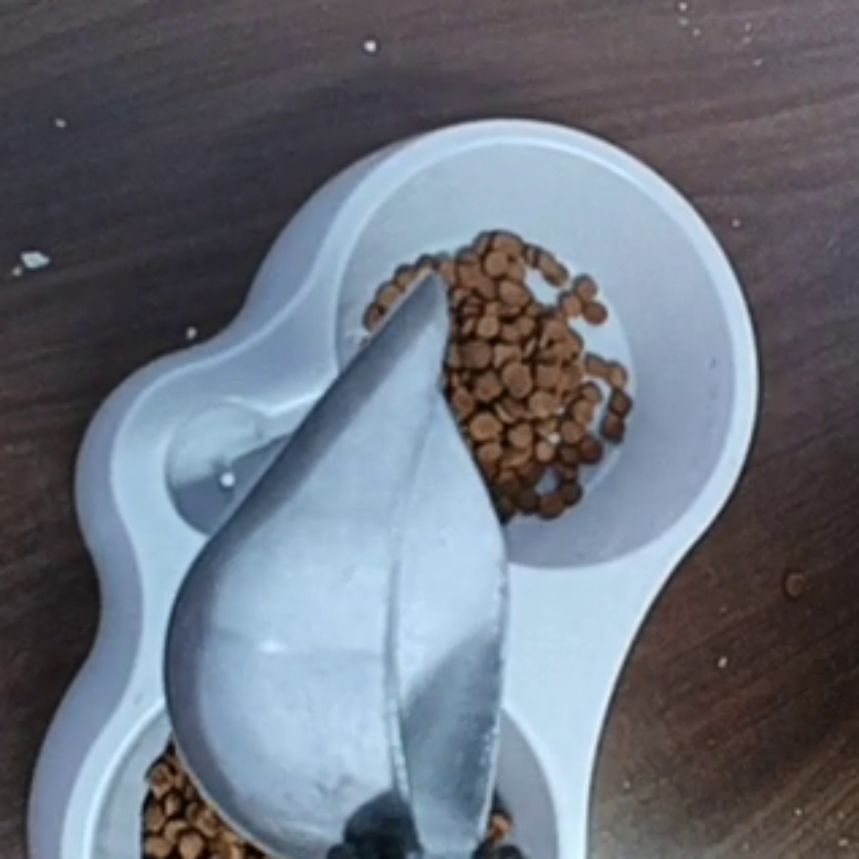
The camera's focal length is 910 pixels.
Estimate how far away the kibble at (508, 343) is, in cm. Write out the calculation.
Physical span ~ 8.0 cm
Endpoints: (449, 258), (593, 463)
Apparent span = sqrt((593 - 449)**2 + (463 - 258)**2) = 251 px
Depth = focal length * physical span / apparent span = 910 * 8.0 / 251 = 29.0 cm
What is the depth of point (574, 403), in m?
0.287
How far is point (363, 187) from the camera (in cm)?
24.0
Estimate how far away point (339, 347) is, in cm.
23.8
